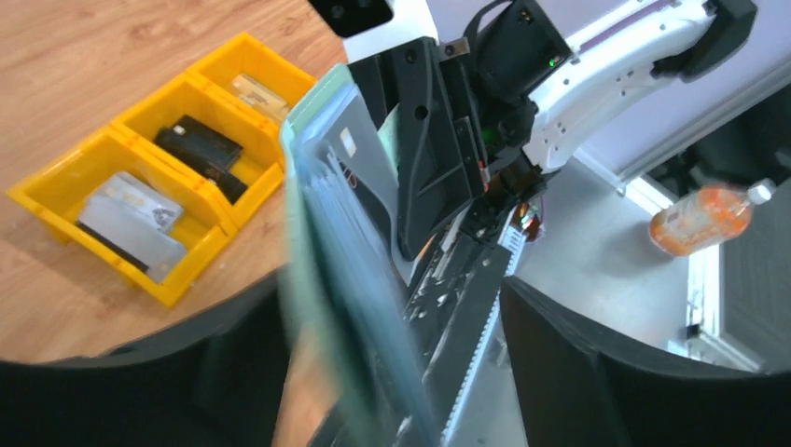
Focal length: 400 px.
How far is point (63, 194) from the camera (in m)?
0.435
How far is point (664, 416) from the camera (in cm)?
6.4
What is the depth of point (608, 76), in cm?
37.9
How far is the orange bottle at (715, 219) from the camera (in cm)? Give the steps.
Real size ≈ 11.0 cm
Endpoints: (703, 188), (724, 240)
Size in the image = √((724 − 703)² + (240 − 188)²) = 56 px
Depth = focal length × real size ÷ size in the image = 400 × 11.0 ÷ 56 = 78.6 cm
